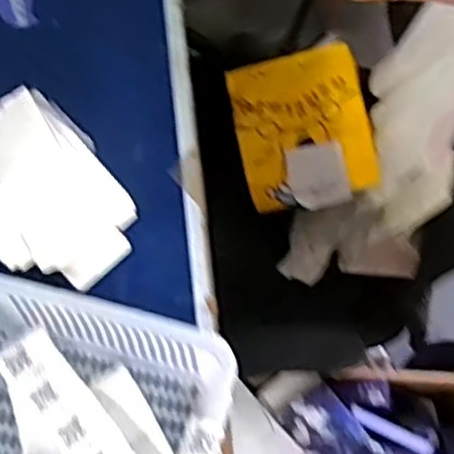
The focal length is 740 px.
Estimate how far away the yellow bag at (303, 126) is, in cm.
104.8
